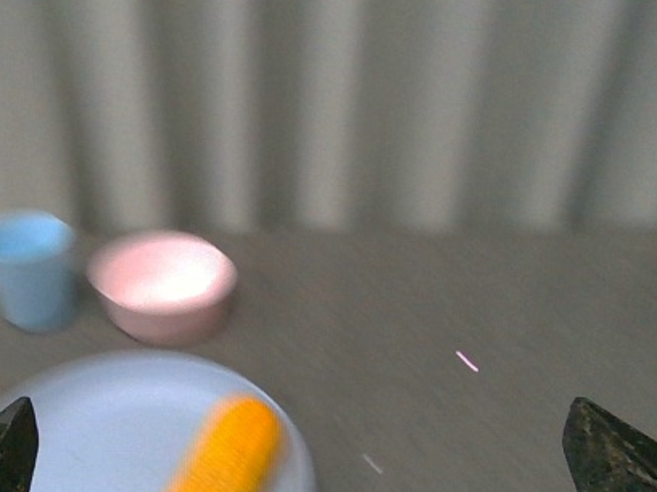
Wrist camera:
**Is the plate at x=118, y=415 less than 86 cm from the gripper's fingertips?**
Yep.

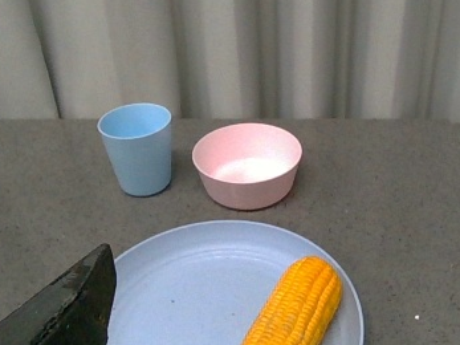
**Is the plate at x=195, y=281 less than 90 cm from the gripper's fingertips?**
Yep.

